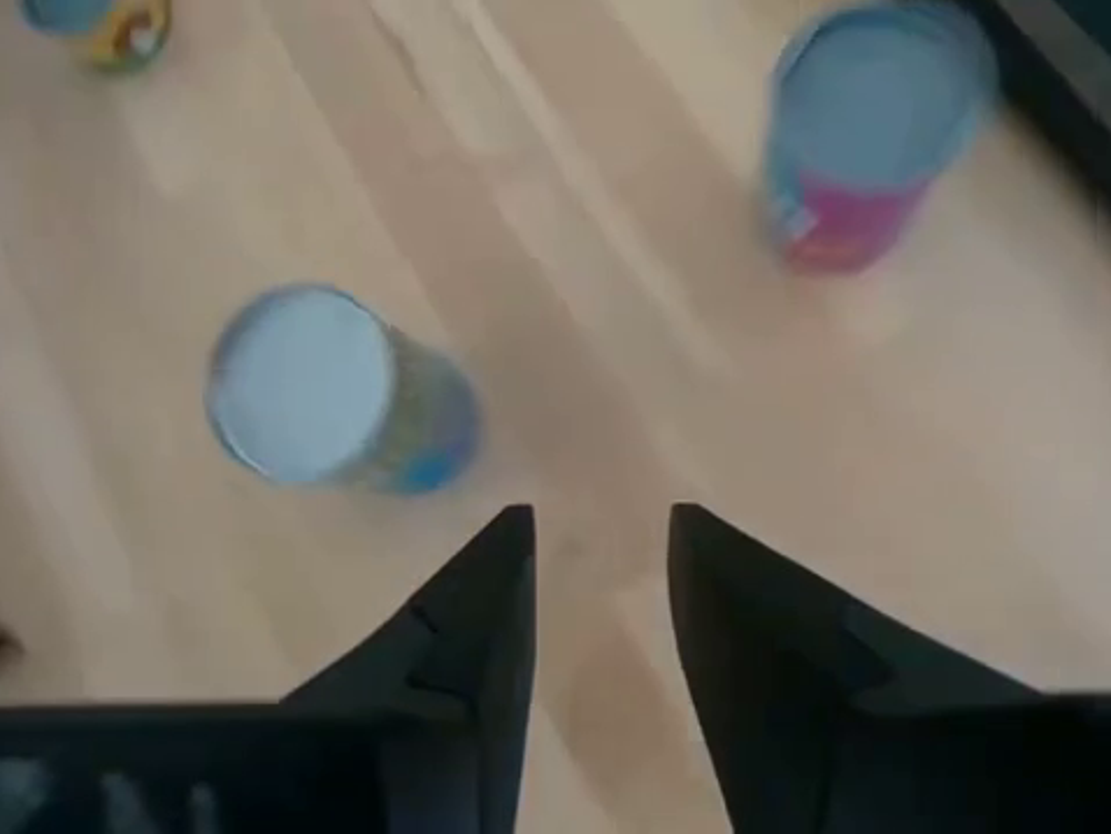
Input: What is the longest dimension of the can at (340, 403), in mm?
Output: It comes to about 101 mm.
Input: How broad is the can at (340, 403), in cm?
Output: Maybe 6.0 cm.
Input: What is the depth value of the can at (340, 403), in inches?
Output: Roughly 9.4 in from the viewpoint.
